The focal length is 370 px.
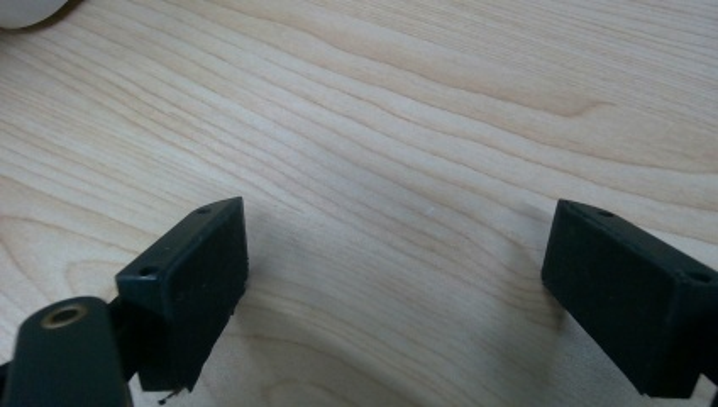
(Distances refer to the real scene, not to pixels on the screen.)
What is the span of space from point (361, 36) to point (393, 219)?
0.264 feet

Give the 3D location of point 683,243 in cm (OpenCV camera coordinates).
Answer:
(9.3, 1.2, 10.5)

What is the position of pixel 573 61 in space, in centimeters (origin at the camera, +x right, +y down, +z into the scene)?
(8.1, -5.3, 13.8)

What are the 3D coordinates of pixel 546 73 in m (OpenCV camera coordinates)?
(0.069, -0.048, 0.135)

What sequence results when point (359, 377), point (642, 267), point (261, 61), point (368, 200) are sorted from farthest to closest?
point (261, 61), point (368, 200), point (359, 377), point (642, 267)

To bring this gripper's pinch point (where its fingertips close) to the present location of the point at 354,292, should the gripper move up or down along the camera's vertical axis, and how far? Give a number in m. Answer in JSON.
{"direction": "down", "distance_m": 0.017}

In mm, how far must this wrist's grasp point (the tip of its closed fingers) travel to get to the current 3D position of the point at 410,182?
15

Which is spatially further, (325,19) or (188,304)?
(325,19)

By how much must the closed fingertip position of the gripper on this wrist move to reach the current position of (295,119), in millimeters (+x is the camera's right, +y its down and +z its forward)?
(-30, -35, 14)

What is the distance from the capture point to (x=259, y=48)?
0.143m

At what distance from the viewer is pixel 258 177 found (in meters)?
0.116

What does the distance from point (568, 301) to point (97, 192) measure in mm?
136

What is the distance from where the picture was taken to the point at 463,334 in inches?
3.69

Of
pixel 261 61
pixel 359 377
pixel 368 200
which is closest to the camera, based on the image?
pixel 359 377

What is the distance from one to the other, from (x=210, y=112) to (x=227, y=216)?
0.064 m

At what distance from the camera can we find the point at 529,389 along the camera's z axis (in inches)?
3.46

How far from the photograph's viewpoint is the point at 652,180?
4.50 inches

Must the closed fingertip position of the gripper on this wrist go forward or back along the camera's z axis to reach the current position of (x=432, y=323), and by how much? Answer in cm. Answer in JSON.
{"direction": "back", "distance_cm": 1.7}

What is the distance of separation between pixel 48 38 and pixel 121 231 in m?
0.101

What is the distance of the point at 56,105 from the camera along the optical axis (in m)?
0.130

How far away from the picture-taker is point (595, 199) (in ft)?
0.365

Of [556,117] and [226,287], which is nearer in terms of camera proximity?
[226,287]

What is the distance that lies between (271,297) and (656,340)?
0.082m

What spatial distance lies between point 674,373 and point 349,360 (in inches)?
2.50

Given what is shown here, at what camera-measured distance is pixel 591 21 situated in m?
0.149

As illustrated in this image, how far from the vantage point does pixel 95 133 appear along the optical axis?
0.125 metres

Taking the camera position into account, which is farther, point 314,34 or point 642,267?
point 314,34
